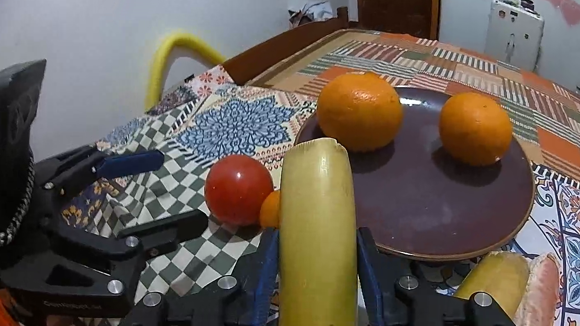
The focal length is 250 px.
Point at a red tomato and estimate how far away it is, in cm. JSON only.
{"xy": [238, 189], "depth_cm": 14.9}
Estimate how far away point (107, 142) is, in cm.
39.6
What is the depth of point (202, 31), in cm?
113.4
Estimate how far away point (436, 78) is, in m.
0.71
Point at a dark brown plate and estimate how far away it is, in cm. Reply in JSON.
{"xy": [445, 213], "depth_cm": 15.1}
